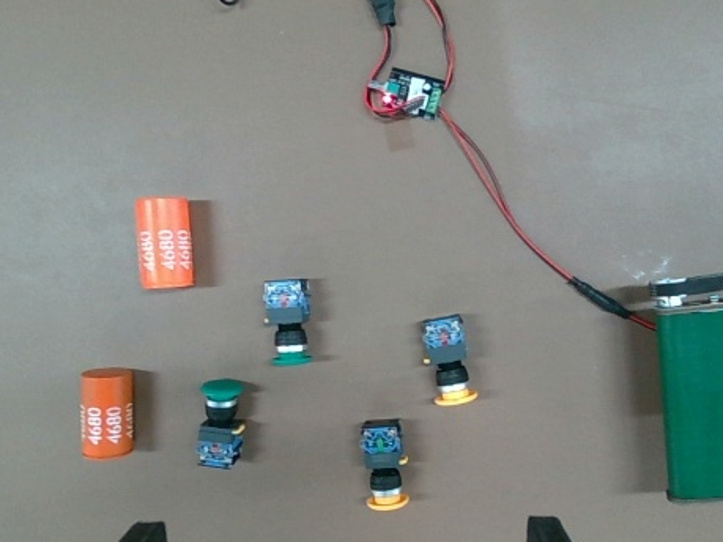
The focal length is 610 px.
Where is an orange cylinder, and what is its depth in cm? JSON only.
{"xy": [106, 386], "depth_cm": 56.5}
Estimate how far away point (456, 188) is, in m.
0.55
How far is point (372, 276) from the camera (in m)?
0.56
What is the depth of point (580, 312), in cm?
54.5
